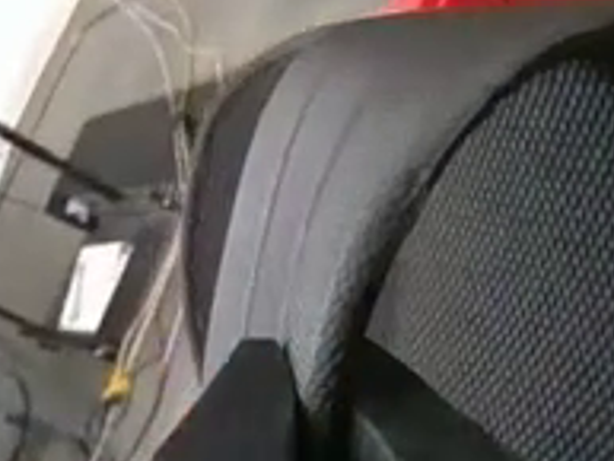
less depth (point (345,1) vs point (332,386))	Point (332,386).
less depth (point (609,135) vs point (154,42))	Point (609,135).
less depth (point (278,185) vs point (46,379))	Point (278,185).
distance from point (332,386) to point (46,379)	3.39 metres.
Euclidean distance point (345,1) to point (278,185)	2.96 metres.
spatial distance point (154,42) to point (609,135)	4.08 metres.
point (33,271) depth estimate	3.69 metres.
